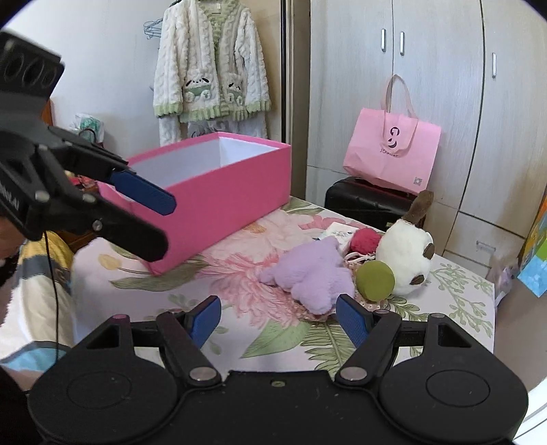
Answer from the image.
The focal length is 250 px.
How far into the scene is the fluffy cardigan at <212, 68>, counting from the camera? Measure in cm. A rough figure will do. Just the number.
89

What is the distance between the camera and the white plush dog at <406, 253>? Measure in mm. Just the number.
252

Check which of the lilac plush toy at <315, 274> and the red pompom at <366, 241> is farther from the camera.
red pompom

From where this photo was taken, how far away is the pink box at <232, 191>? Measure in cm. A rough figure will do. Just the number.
35

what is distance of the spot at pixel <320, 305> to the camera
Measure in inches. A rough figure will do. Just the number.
9

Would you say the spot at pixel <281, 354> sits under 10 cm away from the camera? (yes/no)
no

